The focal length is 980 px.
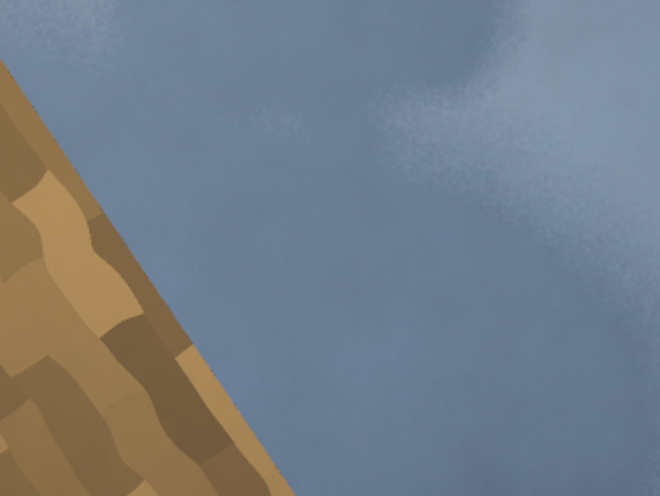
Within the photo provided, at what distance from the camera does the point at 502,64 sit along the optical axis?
0.298 m

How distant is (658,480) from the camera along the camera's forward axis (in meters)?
0.323

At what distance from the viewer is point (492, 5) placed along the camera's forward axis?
29.5 centimetres

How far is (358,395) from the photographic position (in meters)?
0.306

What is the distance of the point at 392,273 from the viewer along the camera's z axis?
30.2cm

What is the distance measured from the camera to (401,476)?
31.2 cm

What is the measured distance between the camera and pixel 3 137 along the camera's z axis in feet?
0.919
